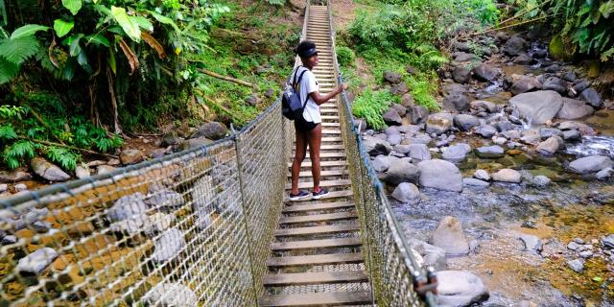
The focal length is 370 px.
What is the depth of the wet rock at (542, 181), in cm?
654.3
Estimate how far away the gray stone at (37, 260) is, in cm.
332.6
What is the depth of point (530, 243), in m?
4.863
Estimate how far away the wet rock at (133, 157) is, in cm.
571.1
